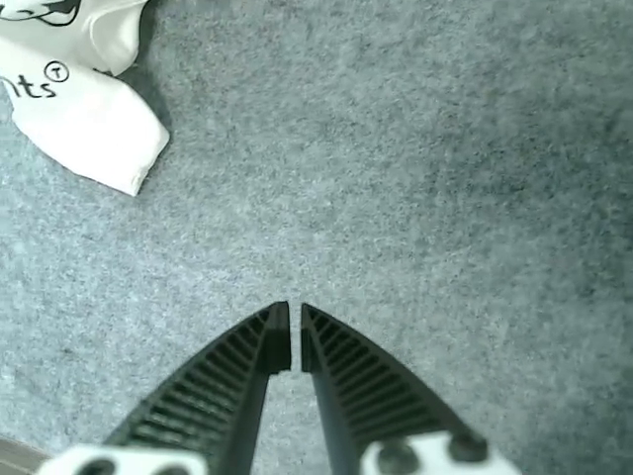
Is it the point at <439, 177> or the point at <167, 237> that's farther from the camera?
The point at <167, 237>
Find the depth of the point at <25, 333>.
31 centimeters
Give the 3D distance separating the point at <167, 237> and the point at <439, 177>.
17 centimeters
Please tell me the depth of the point at <276, 408> as seen from the camera.
28 centimeters
Which is the more distant of the point at <110, 284> and the point at <415, 216>?
The point at <110, 284>
For the log: distance between the point at <110, 284> and the point at <25, 333>?
8 centimeters
Distance of the point at <209, 340> from the lens?
28 centimeters
